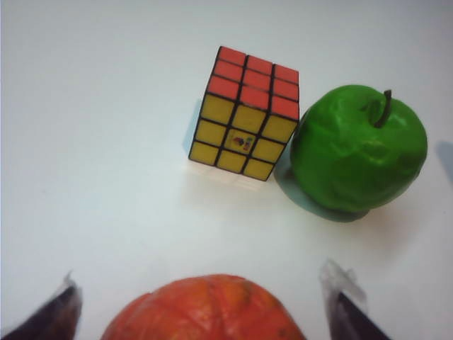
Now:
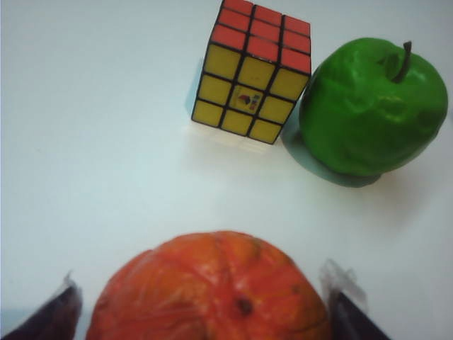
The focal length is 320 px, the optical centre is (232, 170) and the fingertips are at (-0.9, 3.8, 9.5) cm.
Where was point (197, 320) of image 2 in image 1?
out of view
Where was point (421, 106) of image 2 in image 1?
[401, 150]
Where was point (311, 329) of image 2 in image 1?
out of view
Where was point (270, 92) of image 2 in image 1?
[262, 135]
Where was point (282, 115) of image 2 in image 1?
[273, 155]
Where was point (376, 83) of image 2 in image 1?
[359, 129]
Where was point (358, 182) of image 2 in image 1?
[348, 217]
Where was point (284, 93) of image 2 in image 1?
[275, 136]
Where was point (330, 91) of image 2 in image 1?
[317, 135]
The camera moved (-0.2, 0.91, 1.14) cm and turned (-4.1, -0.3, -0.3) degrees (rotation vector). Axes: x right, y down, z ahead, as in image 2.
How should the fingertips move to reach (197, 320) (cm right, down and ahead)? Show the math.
In image 1: out of view, so can't triangulate
Estimated depth ~ 8.3 cm
Right of the camera = (x - centre x) * depth / focal length = (197 - 232) * 8.3 / 320 = -0.9 cm
Down from the camera = (y - centre y) * depth / focal length = (320 - 170) * 8.3 / 320 = 3.9 cm
Offset = (right, down, depth) - fingertips = (-0.9, 3.9, 8.3) - (-0.9, 3.8, 9.5) = (0.0, 0.1, -1.2) cm
If I closed now, would that point be between the fingertips? yes
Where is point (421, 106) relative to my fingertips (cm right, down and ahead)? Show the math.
In image 1: (401, 150)
Lens distortion: small
Corrected for the turn = (401, 150) rotated by (4.1, 0.3, 0.3) degrees = (405, 128)
Shift in y = 128 - 106 = 22 px
Pixels from centre = 128 - 170 = -42 px
Depth = (focal length * move down - pixels from centre * move ahead) / shift = (320 * 0.91 - (-42) * 1.14) / 22 = (291.2 - (-47.88)) / 22 = 339.08 / 22 = 15.4 cm
Right of the camera = (x - centre x) * depth / focal length = (421 - 232) * 15.4 / 320 = 9.1 cm
Down from the camera = (y - centre y) * depth / focal length = (106 - 170) * 15.4 / 320 = -3.1 cm
Offset = (right, down, depth) - fingertips = (9.1, -3.1, 15.4) - (-0.9, 3.8, 9.5) = (10.0, -6.9, 5.9) cm
If I closed now, would that point be between the fingertips? no
